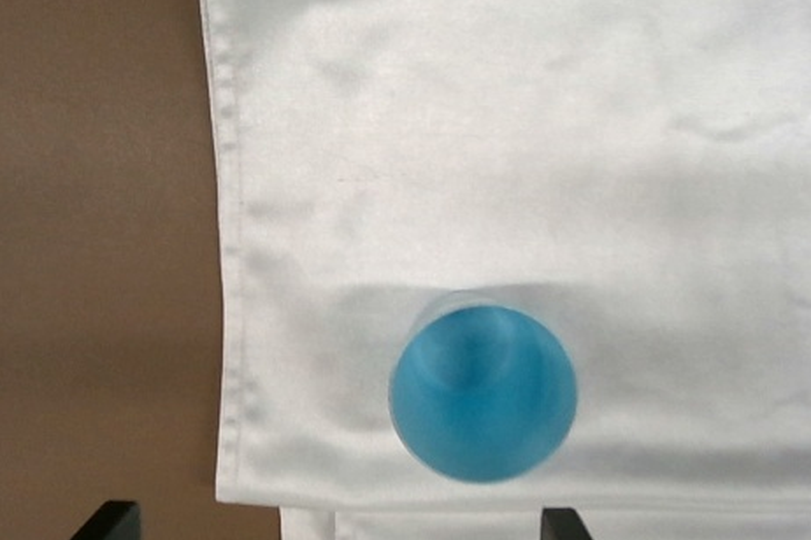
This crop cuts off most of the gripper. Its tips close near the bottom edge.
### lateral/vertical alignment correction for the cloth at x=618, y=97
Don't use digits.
right twelve centimetres and up fourteen centimetres

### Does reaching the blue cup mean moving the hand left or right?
right

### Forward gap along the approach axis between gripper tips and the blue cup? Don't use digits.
eighteen centimetres

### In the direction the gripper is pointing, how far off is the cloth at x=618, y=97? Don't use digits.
eighteen centimetres

